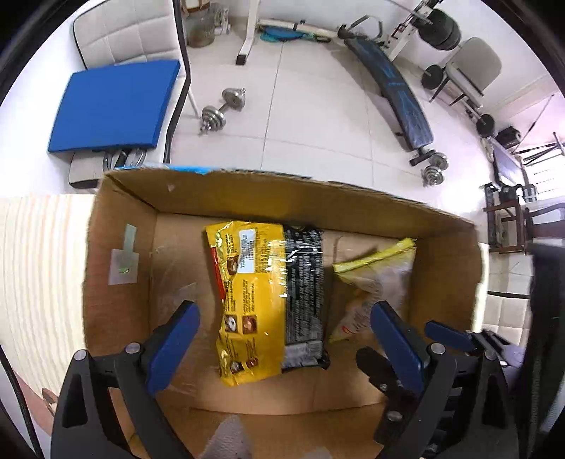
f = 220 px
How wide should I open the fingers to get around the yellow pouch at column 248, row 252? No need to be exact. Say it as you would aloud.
Two inches

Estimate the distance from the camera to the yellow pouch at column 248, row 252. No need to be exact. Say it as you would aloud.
Seven inches

